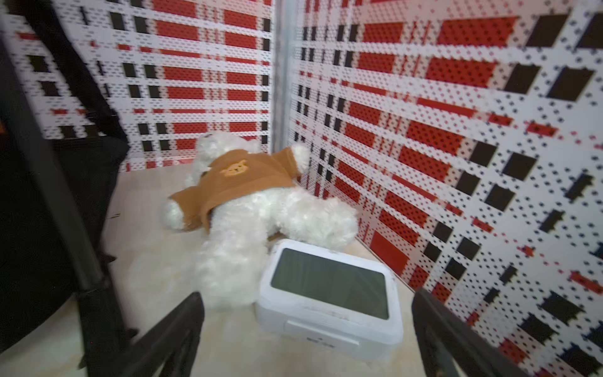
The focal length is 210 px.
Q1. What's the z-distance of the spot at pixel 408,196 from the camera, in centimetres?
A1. Close to 29.9 centimetres.

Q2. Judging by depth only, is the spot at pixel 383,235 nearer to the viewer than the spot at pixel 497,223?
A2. No.

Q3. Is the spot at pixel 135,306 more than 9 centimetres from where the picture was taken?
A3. Yes.

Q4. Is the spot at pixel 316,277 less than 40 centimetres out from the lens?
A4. Yes.

